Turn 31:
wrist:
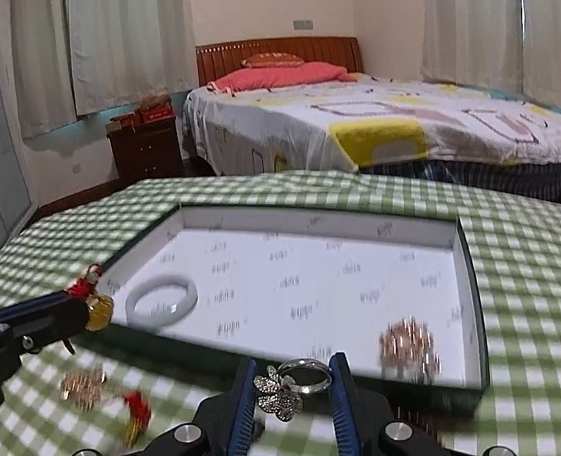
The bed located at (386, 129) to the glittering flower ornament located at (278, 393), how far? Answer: 615 millimetres
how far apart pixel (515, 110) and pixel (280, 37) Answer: 1926 millimetres
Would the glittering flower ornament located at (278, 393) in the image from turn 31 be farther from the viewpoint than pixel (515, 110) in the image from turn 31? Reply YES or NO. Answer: NO
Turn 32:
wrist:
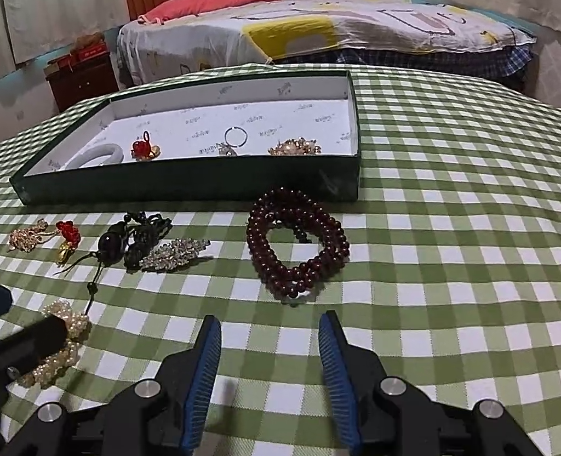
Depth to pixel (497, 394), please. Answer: 109 millimetres
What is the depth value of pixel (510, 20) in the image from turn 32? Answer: 1040 millimetres
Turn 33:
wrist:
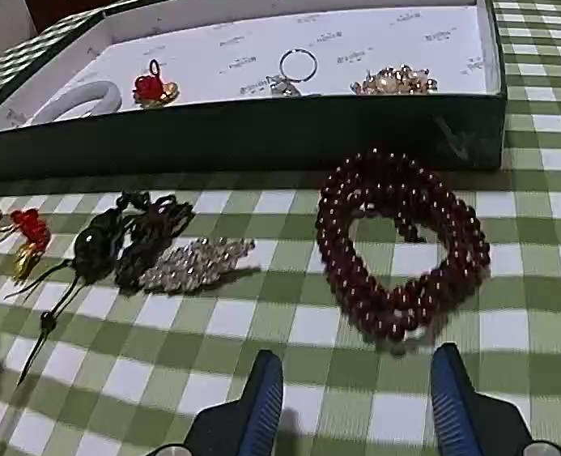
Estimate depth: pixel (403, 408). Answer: 122 millimetres
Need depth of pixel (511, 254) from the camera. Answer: 150 millimetres
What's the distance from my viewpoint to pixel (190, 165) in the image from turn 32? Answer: 215 millimetres
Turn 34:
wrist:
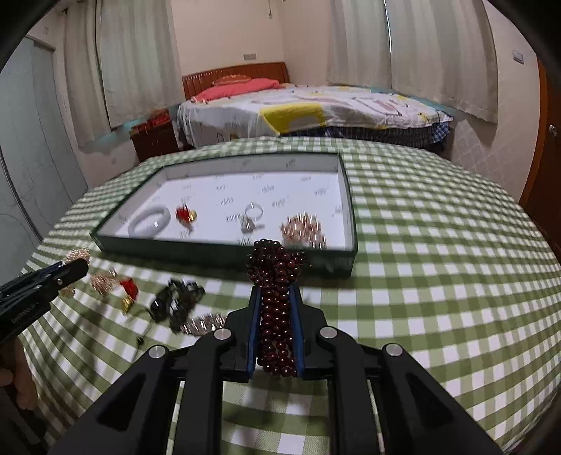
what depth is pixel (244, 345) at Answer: 73 millimetres
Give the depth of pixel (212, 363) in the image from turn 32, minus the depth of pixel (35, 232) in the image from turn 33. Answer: -112 millimetres
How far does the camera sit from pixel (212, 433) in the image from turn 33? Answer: 88 millimetres
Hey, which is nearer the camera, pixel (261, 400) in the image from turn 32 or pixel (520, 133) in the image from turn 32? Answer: Pixel (261, 400) in the image from turn 32
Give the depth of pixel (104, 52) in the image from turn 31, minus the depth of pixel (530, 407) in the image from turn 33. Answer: 1818 millimetres
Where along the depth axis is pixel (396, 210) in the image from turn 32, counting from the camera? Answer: 209 millimetres
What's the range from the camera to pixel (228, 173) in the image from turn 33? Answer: 220 millimetres
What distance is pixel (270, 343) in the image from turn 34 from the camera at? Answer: 98 millimetres
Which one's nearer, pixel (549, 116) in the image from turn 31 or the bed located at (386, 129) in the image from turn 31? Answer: The bed located at (386, 129) in the image from turn 31
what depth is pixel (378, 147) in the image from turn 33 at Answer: 188 millimetres
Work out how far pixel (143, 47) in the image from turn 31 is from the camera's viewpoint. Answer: 2049 millimetres
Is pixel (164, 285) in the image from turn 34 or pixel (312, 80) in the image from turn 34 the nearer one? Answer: Pixel (164, 285) in the image from turn 34
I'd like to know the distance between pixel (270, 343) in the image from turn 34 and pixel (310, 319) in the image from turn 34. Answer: 28 millimetres
